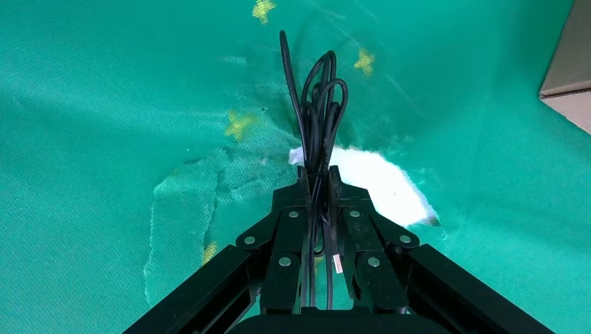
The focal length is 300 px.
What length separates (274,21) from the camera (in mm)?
155

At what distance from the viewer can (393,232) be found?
0.105m

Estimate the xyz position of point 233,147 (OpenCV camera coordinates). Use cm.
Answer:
(-3.2, -1.2, 15.3)

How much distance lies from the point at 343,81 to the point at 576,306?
23.0 centimetres

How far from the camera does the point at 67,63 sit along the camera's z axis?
5.29 inches

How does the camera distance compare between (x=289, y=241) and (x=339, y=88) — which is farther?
(x=339, y=88)

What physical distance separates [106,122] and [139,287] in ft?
0.263

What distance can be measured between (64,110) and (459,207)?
0.711 ft

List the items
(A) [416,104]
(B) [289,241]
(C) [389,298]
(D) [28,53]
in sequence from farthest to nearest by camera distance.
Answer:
(A) [416,104]
(D) [28,53]
(B) [289,241]
(C) [389,298]

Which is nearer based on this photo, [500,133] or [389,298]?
[389,298]

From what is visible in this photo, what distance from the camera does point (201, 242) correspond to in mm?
151

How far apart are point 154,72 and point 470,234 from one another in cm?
20.2

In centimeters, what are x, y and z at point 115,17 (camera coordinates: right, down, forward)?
(-8.4, -7.1, 13.8)

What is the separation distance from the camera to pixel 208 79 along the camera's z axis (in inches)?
5.85

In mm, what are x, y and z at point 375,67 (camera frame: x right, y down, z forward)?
(43, -58, 170)

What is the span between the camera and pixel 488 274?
19.4 centimetres

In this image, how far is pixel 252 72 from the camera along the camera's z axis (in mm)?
153

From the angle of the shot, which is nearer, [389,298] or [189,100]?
[389,298]

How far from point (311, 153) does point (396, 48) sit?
8.1 cm

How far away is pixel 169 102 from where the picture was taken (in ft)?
0.475

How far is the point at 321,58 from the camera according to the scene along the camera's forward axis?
0.520 ft

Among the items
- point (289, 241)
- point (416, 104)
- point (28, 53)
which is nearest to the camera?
point (289, 241)

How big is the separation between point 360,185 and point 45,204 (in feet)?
0.499
